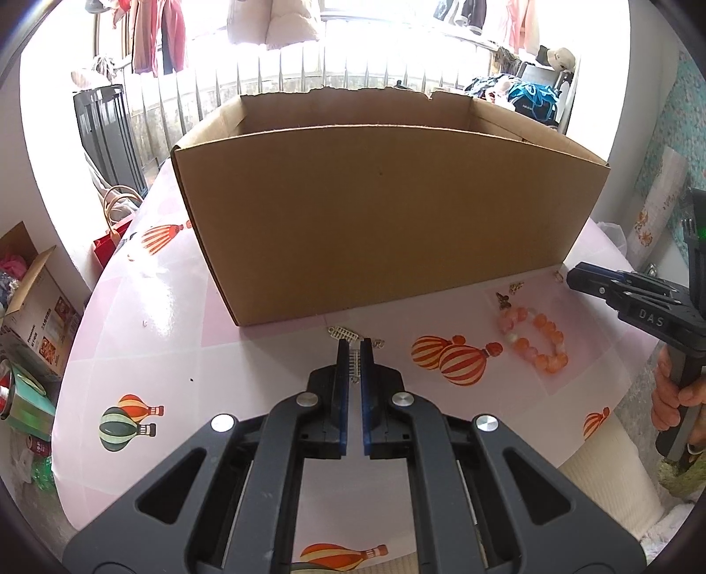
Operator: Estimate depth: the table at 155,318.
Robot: 0.160 m
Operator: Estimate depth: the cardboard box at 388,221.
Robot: 0.128 m
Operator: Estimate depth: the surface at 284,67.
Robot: 1.353 m
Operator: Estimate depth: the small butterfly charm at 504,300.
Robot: 0.181 m
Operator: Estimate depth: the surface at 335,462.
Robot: 0.108 m
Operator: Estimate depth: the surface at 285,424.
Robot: 0.068 m
